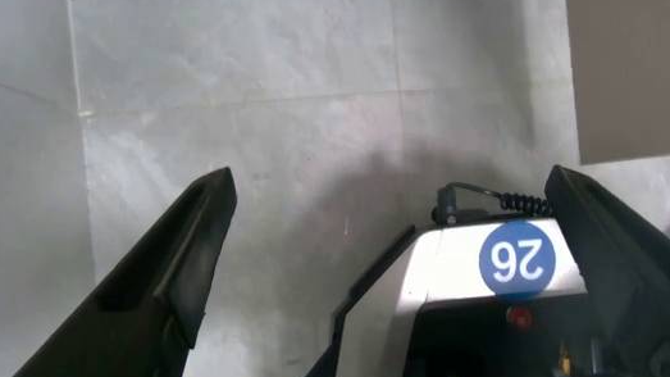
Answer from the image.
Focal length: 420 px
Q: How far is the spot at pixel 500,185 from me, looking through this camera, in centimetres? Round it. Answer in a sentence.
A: From the lens, the spot at pixel 500,185 is about 76 centimetres away.
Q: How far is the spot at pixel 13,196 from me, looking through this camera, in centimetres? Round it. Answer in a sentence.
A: From the lens, the spot at pixel 13,196 is about 60 centimetres away.
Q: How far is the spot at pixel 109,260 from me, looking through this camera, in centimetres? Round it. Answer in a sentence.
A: From the lens, the spot at pixel 109,260 is about 76 centimetres away.
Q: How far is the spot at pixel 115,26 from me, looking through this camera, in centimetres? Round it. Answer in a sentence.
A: From the lens, the spot at pixel 115,26 is about 77 centimetres away.
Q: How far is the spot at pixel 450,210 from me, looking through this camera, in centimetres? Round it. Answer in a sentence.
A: From the lens, the spot at pixel 450,210 is about 52 centimetres away.
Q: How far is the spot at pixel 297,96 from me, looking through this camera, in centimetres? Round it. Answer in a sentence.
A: From the lens, the spot at pixel 297,96 is about 77 centimetres away.
